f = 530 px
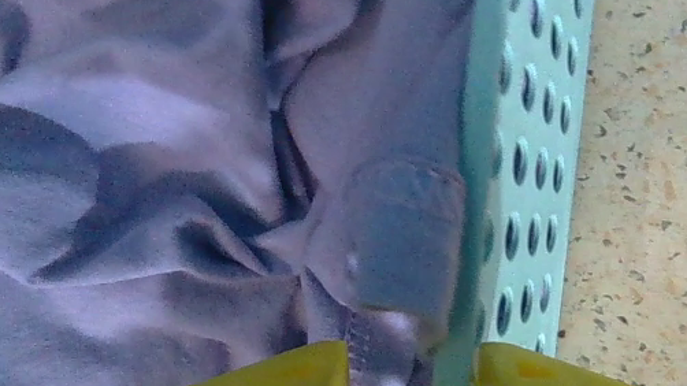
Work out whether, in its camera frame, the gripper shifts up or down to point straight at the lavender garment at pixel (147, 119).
Camera frame says up.
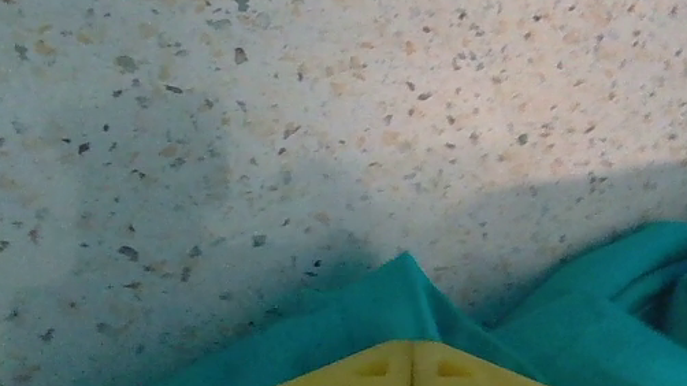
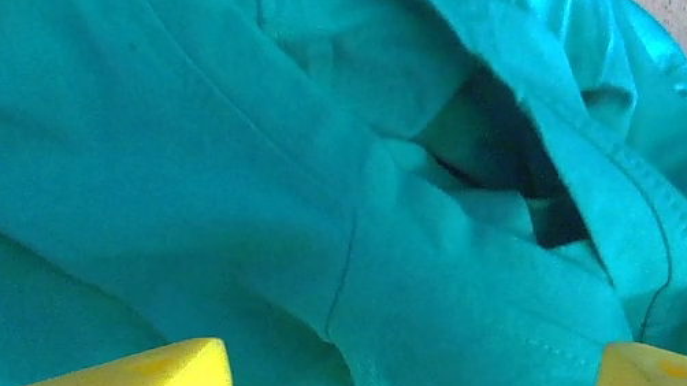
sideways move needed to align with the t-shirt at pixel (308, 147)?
Looks like 0.024 metres left.
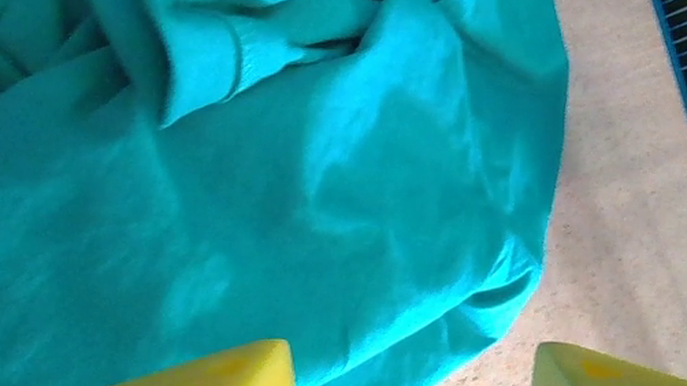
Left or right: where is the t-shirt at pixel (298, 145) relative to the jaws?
Pretty sure it's left.
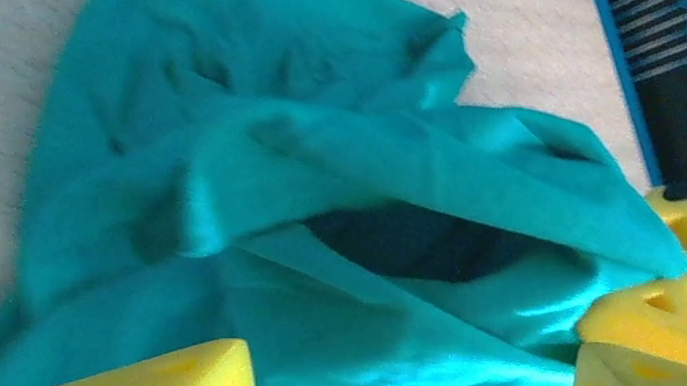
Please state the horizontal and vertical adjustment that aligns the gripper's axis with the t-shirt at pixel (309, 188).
0.025 metres left and 0.012 metres up, roughly.
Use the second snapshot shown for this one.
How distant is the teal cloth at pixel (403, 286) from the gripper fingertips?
The gap is 0.016 metres.
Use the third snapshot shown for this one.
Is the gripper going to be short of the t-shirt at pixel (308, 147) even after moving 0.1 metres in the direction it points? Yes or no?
No
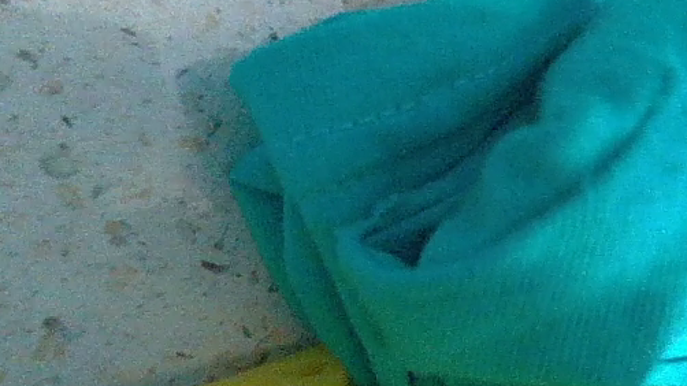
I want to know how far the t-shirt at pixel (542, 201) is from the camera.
0.061 metres or so.
